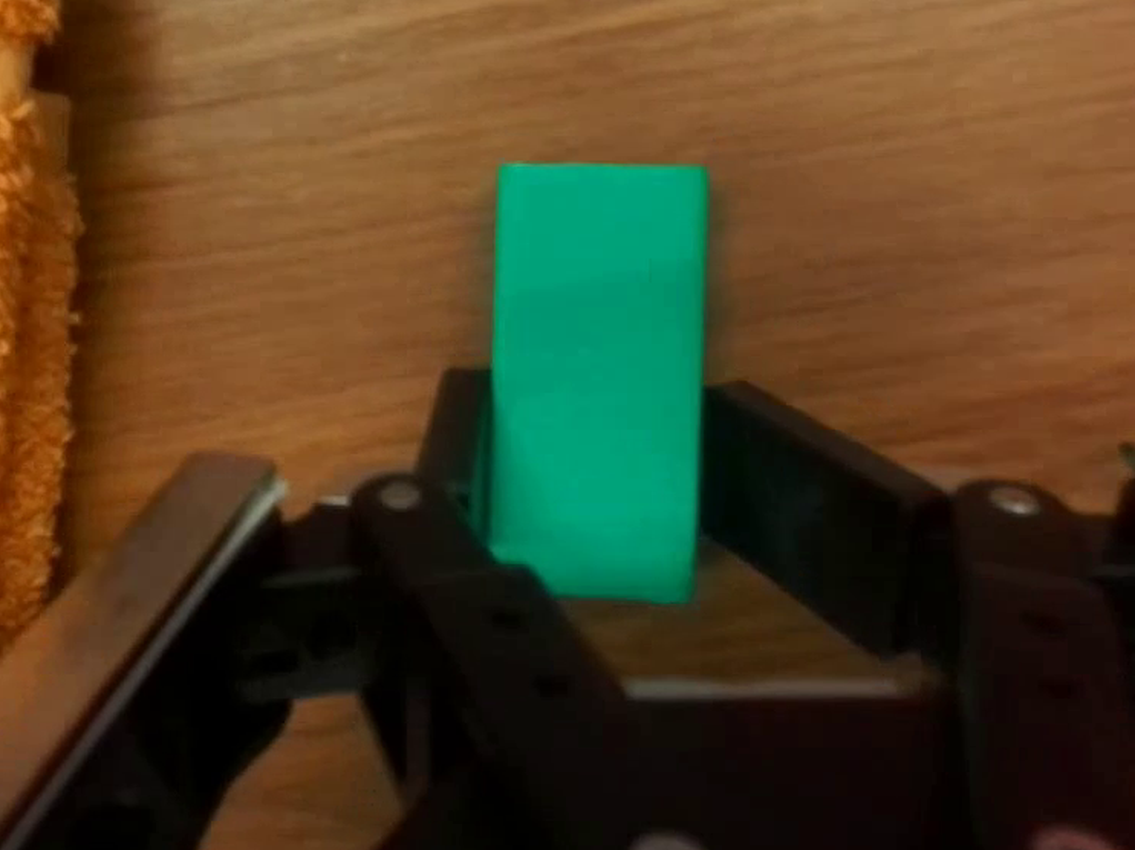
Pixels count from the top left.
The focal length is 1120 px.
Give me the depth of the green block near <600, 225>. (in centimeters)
It's roughly 16.4 cm from the lens.

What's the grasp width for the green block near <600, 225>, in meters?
Best guess: 0.030 m.

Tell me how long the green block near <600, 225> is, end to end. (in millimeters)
63 mm.

